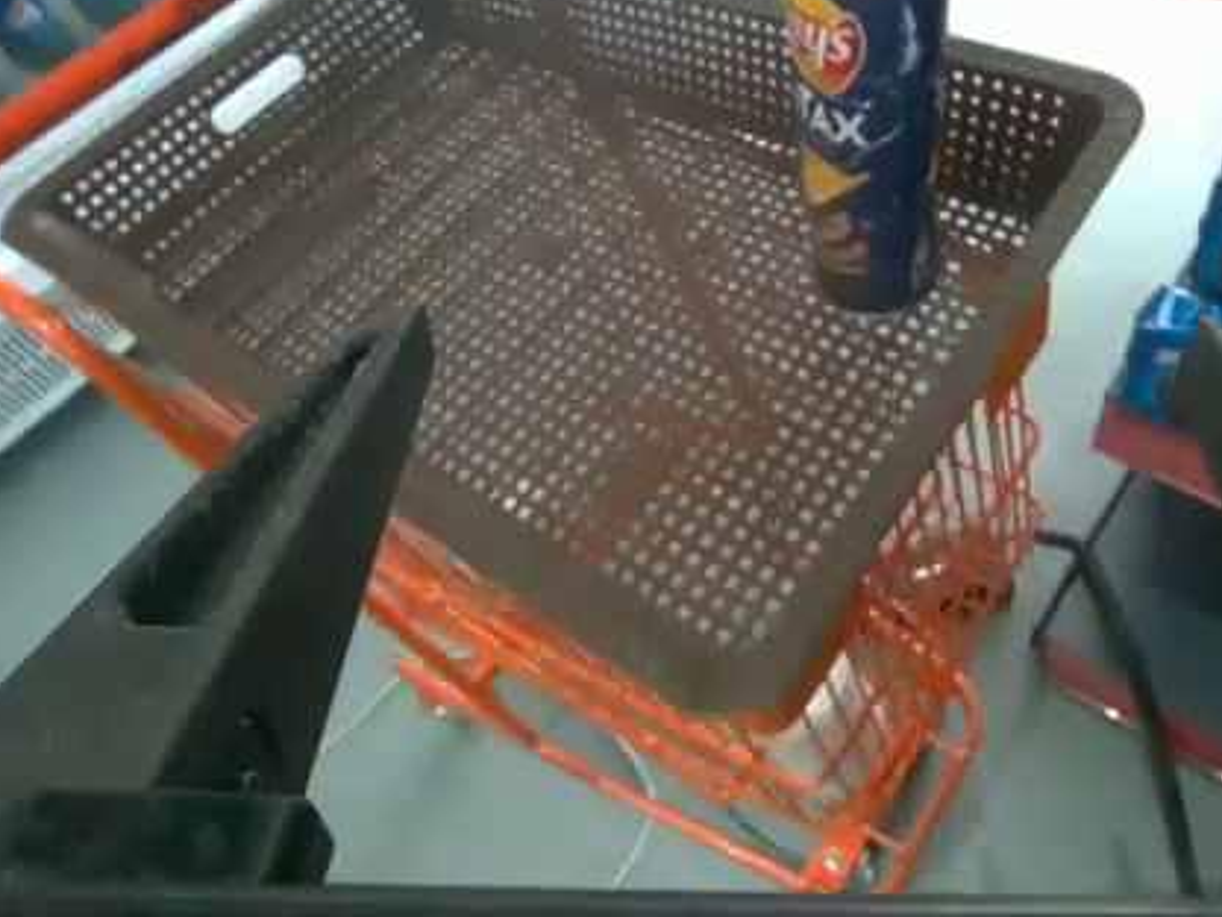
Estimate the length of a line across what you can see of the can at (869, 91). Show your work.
Physical size ≈ 5.9 cm
Edge pixels: (797, 91), (941, 91)
Apparent size = 941 - 797 = 144 px
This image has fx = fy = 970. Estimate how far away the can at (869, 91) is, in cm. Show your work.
Distance from the camera = focal length × physical size / apparent size = 970 × 5.9 / 144 = 39.7 cm
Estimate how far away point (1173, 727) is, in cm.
102.1
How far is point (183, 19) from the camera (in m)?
0.58
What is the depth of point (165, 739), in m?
0.07
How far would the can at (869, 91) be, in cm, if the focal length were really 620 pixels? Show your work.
Distance from the camera = focal length × physical size / apparent size = 620 × 5.9 / 144 = 25.4 cm
